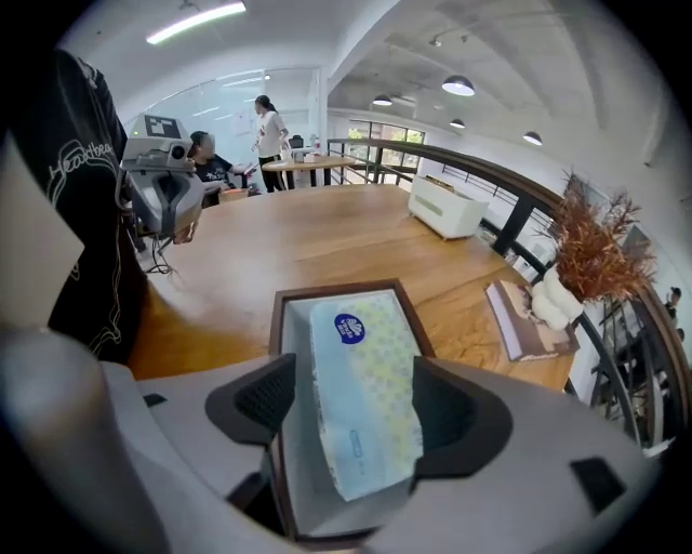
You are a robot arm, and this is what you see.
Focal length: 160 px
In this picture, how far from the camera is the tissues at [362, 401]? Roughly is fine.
10 centimetres

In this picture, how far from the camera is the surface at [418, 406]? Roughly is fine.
7 centimetres

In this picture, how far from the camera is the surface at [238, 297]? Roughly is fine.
27 centimetres

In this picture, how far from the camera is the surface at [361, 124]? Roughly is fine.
394 centimetres

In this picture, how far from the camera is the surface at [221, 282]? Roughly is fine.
29 centimetres

